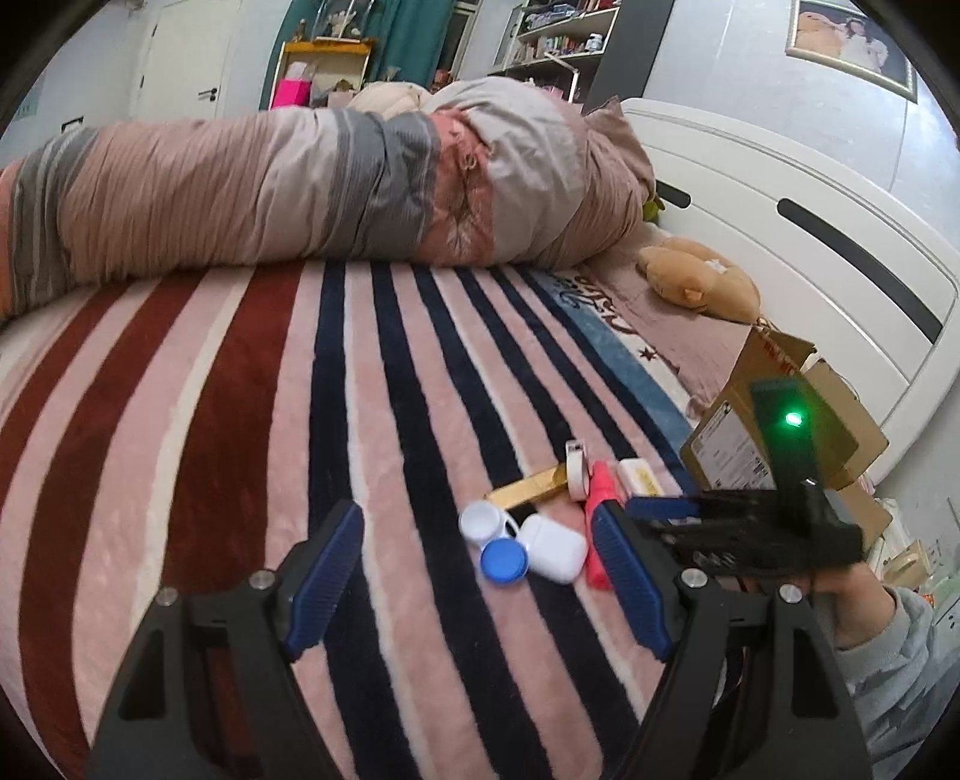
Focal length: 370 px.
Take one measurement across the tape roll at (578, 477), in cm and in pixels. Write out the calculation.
Real size ~ 5.0 cm
Edge pixels: (576, 440), (578, 501)
Size in pixels = sqrt((578 - 576)**2 + (501 - 440)**2) = 61 px
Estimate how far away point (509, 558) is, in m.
0.22
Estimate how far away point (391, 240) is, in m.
0.50
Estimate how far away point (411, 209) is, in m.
0.47
